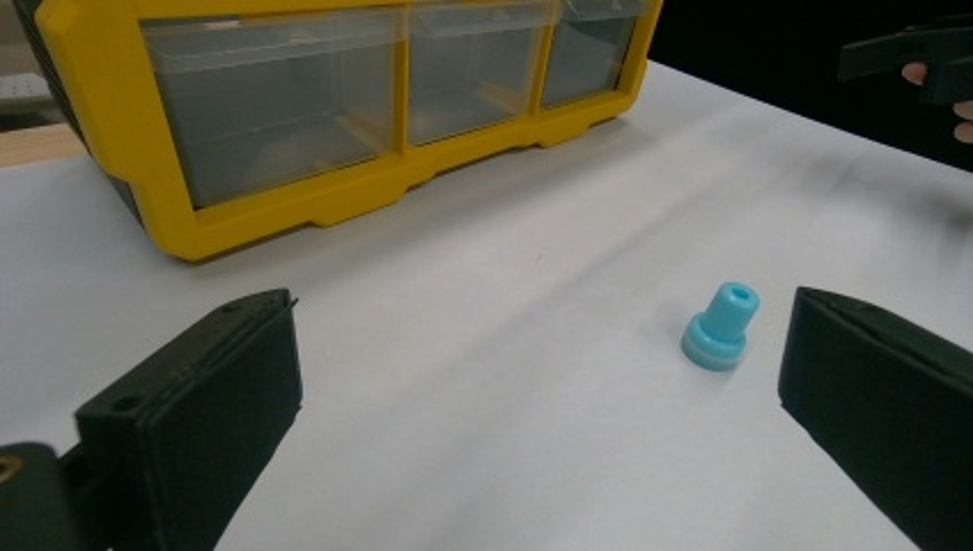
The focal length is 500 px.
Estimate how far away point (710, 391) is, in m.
0.219
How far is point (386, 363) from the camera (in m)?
0.207
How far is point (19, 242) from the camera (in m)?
0.235
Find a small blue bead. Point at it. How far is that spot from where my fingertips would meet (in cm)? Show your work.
Where the fingertips would meet: at (529, 308), depth ≈ 11.4 cm
Small blue bead: at (714, 338), depth ≈ 22.6 cm
Forward = object depth − fingertip depth = 22.6 − 11.4 = 11.2 cm
Right of the fingertips ≈ 9.4 cm
Down from the fingertips ≈ 2.1 cm
Total distance = √(forward² + right² + down²) = √(11.2² + 9.4² + 2.1²) = 14.8 cm
